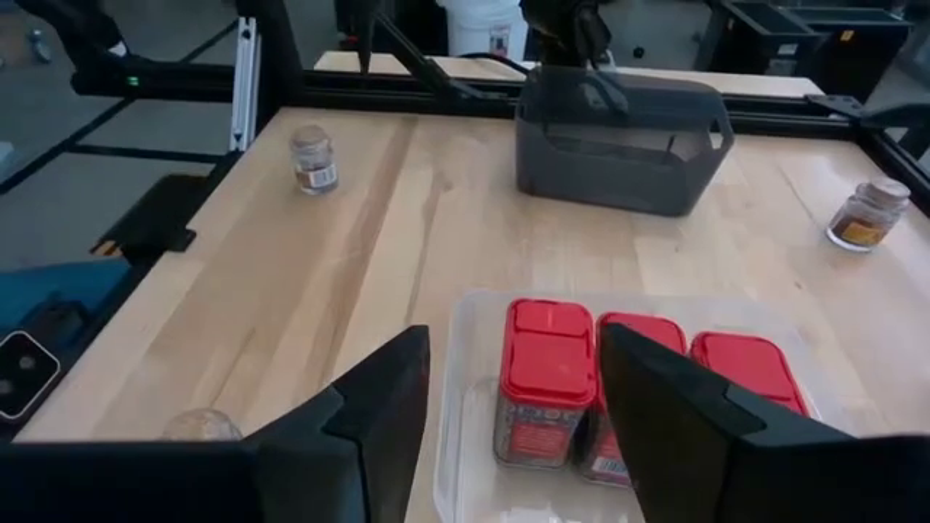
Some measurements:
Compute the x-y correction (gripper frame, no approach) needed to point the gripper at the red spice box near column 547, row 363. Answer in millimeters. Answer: 31 mm to the right, 77 mm down
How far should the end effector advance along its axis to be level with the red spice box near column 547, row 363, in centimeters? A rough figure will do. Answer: 11 cm
